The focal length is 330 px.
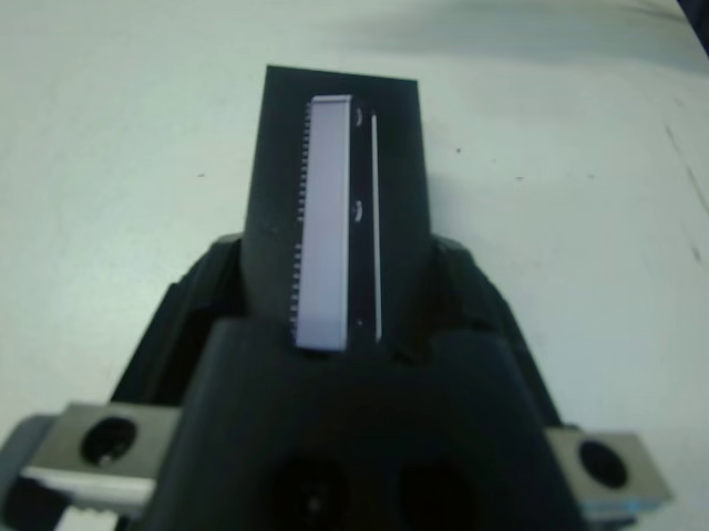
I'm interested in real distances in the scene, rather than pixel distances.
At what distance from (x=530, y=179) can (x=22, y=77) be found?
0.260 m

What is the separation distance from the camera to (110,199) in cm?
14.2

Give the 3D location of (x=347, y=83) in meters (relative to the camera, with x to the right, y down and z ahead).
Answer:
(0.004, -0.064, 0.114)

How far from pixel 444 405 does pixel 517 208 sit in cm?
12.5

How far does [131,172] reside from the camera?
0.147m

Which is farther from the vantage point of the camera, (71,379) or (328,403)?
(71,379)

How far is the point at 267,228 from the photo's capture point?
9.5cm

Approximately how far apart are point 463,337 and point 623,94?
0.198 meters

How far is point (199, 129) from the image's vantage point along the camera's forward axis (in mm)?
155

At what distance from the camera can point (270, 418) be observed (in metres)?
0.045

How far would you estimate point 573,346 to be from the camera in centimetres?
12.4

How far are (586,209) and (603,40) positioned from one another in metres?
0.120

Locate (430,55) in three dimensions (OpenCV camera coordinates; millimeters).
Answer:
(51, -114, 176)

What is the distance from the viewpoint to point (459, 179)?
0.490 ft

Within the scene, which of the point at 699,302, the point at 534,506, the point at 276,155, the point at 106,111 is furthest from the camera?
the point at 106,111

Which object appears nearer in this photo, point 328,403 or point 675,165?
point 328,403

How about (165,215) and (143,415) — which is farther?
(165,215)

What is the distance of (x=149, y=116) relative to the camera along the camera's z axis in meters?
0.158

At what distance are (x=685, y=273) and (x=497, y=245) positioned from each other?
8.0 cm

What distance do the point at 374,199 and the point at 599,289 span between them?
0.105 metres

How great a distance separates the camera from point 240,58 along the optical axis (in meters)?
0.172

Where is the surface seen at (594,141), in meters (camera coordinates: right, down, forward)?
(0.126, -0.061, 0.157)

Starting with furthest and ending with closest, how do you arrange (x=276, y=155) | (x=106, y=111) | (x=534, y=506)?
(x=106, y=111)
(x=276, y=155)
(x=534, y=506)
